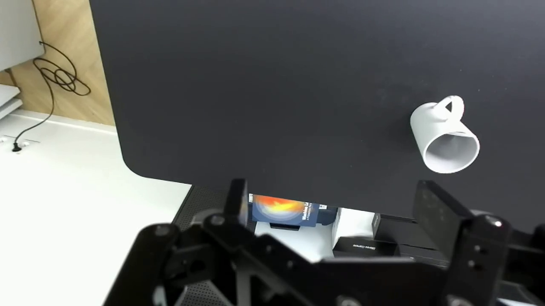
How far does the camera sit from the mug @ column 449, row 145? roughly 0.575m
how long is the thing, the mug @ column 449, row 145 roughly 0.137m
